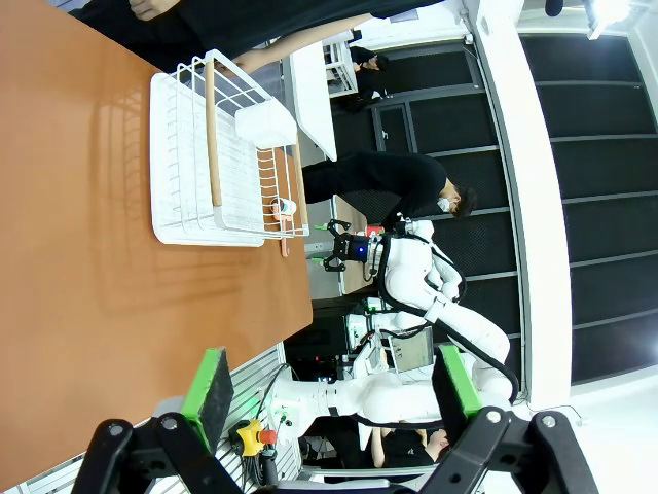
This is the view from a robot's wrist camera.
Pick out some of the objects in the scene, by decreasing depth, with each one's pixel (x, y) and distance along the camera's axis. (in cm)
- white table: [306, 83]; 152.2 cm
- white cup: [286, 206]; 115.3 cm
- white wire dish rack: [160, 224]; 57.2 cm

